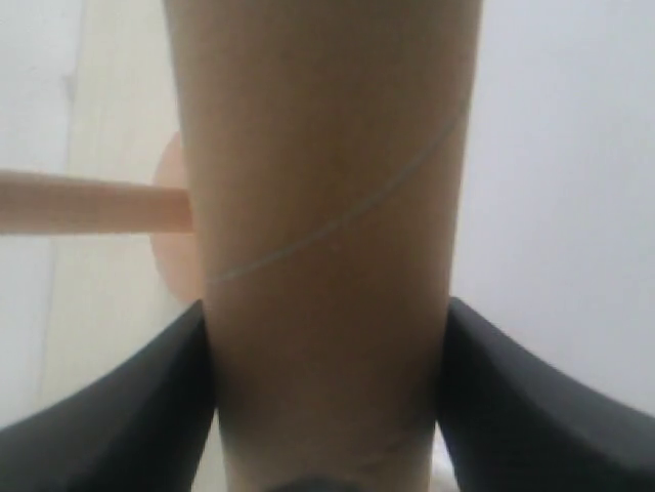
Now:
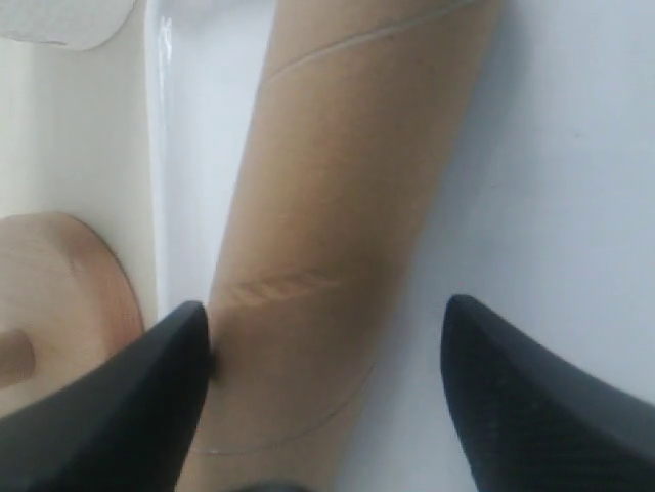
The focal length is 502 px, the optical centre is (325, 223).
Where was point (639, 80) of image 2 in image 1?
out of view
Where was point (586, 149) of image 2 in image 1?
out of view
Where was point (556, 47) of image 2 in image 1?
out of view
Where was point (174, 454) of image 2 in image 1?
on the gripper
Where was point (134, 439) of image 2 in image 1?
on the gripper
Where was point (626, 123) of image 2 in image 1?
out of view
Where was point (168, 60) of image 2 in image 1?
out of view
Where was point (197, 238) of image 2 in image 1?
hidden
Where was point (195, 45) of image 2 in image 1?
out of view
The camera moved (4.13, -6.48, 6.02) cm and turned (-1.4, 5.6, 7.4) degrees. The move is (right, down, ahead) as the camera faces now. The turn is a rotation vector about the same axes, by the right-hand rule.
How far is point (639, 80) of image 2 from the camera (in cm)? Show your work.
Same point in image 1: out of view, so can't triangulate
Depth by eye ≈ 11.8 cm
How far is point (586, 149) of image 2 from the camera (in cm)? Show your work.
Same point in image 1: out of view, so can't triangulate
Depth by eye ≈ 12.5 cm
